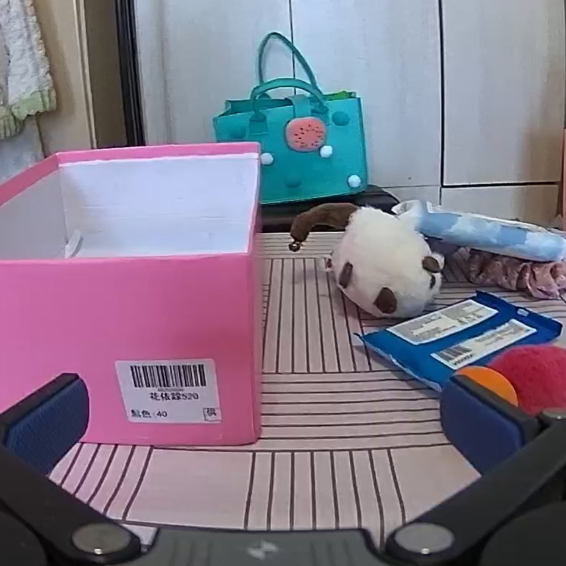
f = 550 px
Q: Would you say the white barcode sticker at [166, 392] is wider than 1 inch? (yes/no)
A: Yes
Q: Distance of the pink box at [80, 335] from the lens (inches)? Digits only.
A: 10.1
